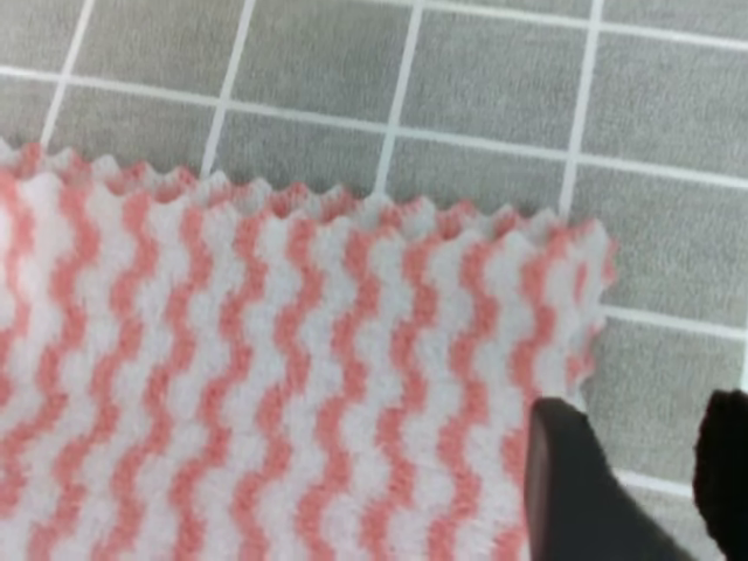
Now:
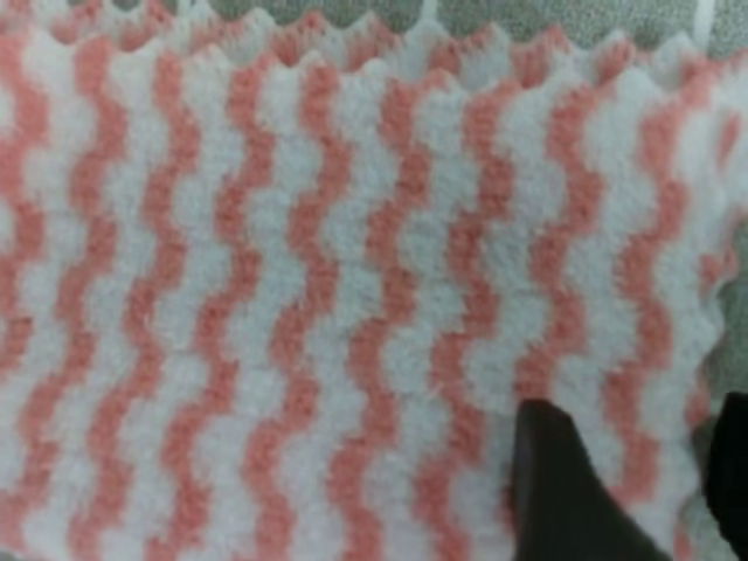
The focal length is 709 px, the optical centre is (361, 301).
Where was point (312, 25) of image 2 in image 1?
[298, 191]
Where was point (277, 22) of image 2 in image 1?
[273, 188]
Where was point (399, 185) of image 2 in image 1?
[356, 302]
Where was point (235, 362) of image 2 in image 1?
[229, 429]
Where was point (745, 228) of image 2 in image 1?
[597, 340]
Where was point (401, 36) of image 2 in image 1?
[360, 202]
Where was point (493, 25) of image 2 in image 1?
[424, 198]
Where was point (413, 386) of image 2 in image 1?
[363, 446]
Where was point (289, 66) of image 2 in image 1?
[280, 218]
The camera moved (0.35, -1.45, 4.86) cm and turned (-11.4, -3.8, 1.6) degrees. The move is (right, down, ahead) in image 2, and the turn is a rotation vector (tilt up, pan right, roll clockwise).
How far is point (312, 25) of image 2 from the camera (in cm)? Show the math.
Same point in image 1: (298, 191)
Lens distortion: small
Without the rotation = (298, 191) rotated by (11.4, 3.8, -1.6) degrees = (338, 42)
Disparity in x = 338 - 312 = 26 px
Pixels from centre = 338 - 361 = -23 px
Depth = (focal length * move right - pixels from centre * move ahead) / disparity = (709 * 0.35 - (-23) * 4.86) / 26 = (248.15 - (-111.78)) / 26 = 359.93 / 26 = 13.8 cm
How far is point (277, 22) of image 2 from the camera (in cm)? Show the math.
Same point in image 1: (273, 188)
Lens distortion: small
Without the rotation = (273, 188) rotated by (11.4, 3.8, -1.6) degrees = (312, 40)
Disparity in x = 312 - 277 = 35 px
Pixels from centre = 312 - 361 = -49 px
Depth = (focal length * move right - pixels from centre * move ahead) / disparity = (709 * 0.35 - (-49) * 4.86) / 35 = (248.15 - (-238.14)) / 35 = 486.29 / 35 = 13.9 cm
